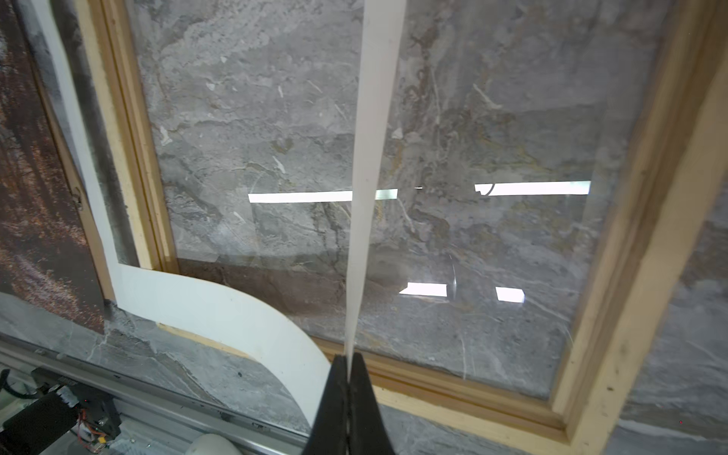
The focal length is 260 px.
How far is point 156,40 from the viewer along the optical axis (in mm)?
176

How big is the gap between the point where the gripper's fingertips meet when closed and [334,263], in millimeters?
88

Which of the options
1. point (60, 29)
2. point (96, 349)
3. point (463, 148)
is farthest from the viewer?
point (96, 349)

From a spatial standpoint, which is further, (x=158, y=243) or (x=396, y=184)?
(x=158, y=243)

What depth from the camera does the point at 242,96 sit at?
166mm

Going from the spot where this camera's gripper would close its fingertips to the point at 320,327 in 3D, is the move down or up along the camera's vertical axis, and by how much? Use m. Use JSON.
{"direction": "down", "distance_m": 0.026}

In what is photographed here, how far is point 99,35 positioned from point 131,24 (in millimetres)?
21

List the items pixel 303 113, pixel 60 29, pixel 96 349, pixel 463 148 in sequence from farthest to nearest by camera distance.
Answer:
pixel 96 349
pixel 60 29
pixel 303 113
pixel 463 148

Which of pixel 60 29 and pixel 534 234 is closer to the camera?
pixel 534 234

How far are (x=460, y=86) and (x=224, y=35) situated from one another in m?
0.144

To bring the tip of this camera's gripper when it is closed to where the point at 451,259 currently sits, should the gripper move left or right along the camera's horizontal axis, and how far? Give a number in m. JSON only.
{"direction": "right", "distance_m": 0.063}

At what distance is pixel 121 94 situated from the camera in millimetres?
186

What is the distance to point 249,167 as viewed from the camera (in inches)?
7.07

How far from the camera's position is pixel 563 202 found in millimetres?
125

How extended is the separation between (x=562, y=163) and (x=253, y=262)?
20.3cm

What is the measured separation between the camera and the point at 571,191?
0.404 ft

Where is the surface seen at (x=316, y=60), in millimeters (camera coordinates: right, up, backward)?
(-17, 87, -145)

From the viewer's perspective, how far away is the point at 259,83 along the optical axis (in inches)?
6.29

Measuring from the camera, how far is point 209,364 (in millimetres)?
262

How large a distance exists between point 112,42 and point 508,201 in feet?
0.900

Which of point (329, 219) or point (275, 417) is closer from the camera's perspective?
point (329, 219)

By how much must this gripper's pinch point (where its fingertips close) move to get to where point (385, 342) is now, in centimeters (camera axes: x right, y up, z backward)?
(2.9, -3.0, -8.9)

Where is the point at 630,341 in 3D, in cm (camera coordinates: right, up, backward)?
(14.5, -5.6, -12.9)

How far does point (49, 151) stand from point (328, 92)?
0.294 m

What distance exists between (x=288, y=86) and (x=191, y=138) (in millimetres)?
89

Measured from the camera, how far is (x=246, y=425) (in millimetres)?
275

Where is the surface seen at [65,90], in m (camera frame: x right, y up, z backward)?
(-0.243, 0.108, -0.220)
